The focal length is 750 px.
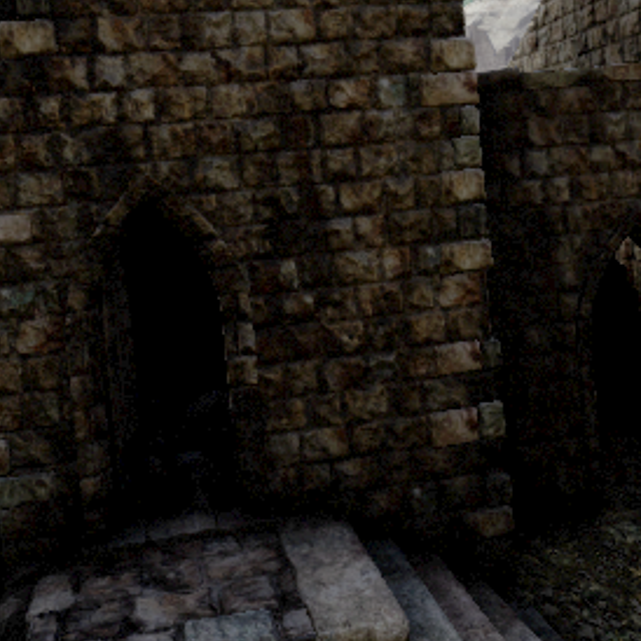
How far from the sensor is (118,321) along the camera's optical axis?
9408 millimetres

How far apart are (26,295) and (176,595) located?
3515 mm

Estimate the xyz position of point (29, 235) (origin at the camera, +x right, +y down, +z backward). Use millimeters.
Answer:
(-3278, -979, -8089)

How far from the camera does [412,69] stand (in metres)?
8.82

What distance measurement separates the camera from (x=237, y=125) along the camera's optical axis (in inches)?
332

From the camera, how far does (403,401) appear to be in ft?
31.0

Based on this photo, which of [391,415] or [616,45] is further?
[616,45]

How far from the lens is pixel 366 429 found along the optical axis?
9399 mm

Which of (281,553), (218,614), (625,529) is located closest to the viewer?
(218,614)

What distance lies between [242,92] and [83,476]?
15.5ft

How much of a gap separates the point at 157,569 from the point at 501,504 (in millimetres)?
4254

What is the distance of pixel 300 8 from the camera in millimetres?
8385

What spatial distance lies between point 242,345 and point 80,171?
273 centimetres

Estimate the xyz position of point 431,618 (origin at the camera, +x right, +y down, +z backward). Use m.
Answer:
(1.01, 2.75, -7.74)

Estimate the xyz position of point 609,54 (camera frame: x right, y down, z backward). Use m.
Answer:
(5.70, -5.36, -14.74)

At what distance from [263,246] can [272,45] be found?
2.37 m

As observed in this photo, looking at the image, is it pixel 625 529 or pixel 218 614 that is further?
pixel 625 529

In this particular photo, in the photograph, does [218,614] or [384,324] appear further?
[384,324]

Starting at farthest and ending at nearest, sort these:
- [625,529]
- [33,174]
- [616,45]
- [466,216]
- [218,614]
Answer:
[616,45]
[625,529]
[466,216]
[33,174]
[218,614]

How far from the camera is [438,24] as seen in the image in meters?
8.80

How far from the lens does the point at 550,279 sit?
429 inches

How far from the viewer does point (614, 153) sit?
10.8m

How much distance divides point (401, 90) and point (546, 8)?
9736 mm
